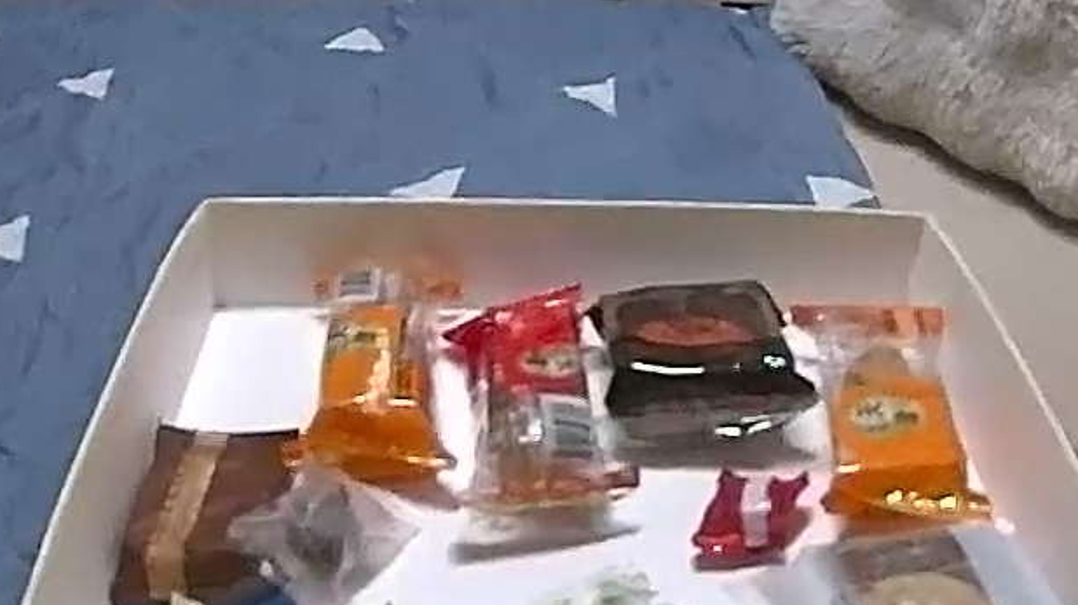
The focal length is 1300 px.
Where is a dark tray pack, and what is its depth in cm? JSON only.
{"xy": [700, 370], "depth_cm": 47.3}
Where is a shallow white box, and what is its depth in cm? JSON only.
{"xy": [989, 351], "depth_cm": 49.5}
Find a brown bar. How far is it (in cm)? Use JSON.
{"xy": [191, 516], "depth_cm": 40.1}
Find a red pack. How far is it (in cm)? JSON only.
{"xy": [539, 412], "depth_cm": 44.1}
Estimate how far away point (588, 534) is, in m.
0.441
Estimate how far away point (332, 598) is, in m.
0.391
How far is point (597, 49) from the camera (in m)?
0.773
